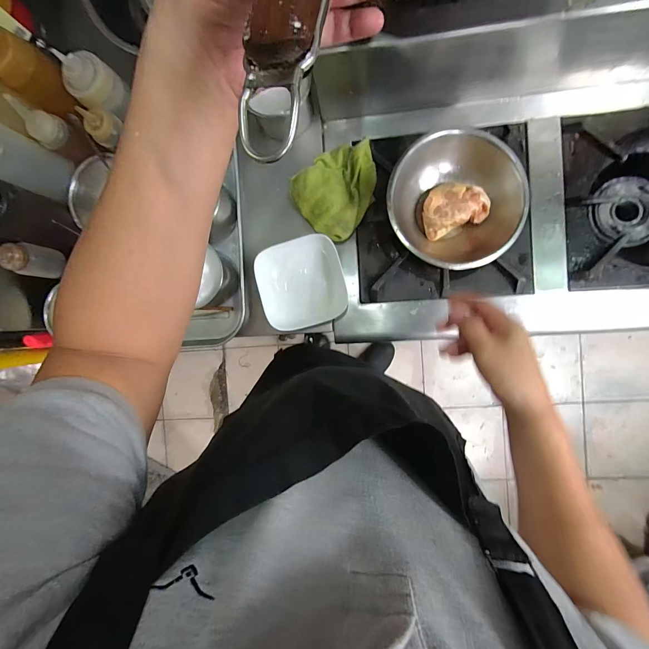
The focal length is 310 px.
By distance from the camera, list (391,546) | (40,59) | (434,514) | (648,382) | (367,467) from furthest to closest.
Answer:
(648,382), (40,59), (367,467), (434,514), (391,546)

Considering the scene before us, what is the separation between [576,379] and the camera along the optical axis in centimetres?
123.1

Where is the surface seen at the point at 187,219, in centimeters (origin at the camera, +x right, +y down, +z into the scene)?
(-9.7, -7.4, 21.9)

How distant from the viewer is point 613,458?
1248 millimetres

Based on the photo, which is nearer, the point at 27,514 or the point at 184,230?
the point at 27,514

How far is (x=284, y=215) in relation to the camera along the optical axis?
2.058 ft

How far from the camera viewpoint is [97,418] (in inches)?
7.27

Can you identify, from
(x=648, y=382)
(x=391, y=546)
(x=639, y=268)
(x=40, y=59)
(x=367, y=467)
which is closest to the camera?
(x=391, y=546)

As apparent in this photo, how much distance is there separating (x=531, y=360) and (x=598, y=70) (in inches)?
21.04

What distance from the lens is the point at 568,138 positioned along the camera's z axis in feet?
1.74

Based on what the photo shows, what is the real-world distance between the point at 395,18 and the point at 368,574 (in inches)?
23.87

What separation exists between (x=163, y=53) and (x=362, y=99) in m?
0.47

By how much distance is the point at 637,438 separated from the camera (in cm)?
122.9

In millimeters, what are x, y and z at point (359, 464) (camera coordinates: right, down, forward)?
(27, 107, 238)

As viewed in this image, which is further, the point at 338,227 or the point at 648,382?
the point at 648,382

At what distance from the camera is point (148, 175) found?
19.9 centimetres

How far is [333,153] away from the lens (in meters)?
0.56

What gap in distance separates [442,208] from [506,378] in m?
0.32

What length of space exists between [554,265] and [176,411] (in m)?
1.43

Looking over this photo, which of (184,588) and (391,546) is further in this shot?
(391,546)

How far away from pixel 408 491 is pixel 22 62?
0.68 meters

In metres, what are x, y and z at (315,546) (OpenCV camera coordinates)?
(-0.005, 0.118, 0.166)

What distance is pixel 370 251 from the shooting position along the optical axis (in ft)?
1.88
